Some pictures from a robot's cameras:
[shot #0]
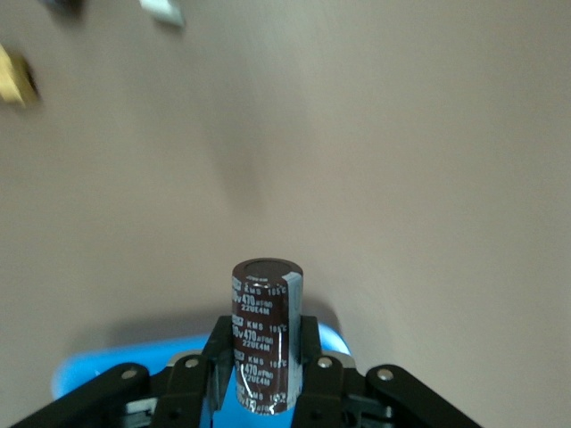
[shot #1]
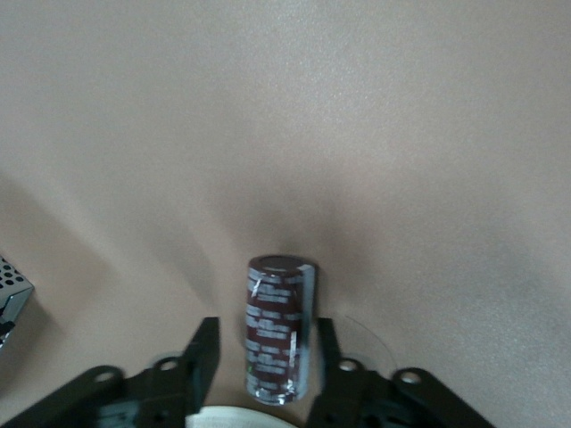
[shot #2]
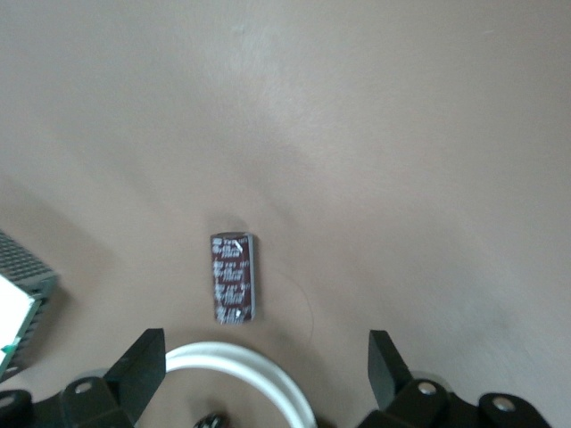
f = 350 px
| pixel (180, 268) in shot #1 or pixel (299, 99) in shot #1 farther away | pixel (180, 268) in shot #1 |
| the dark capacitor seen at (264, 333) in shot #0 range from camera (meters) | 0.136 |
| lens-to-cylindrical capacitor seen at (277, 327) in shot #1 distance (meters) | 0.146 |
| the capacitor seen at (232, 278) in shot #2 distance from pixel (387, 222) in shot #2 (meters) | 0.116 |
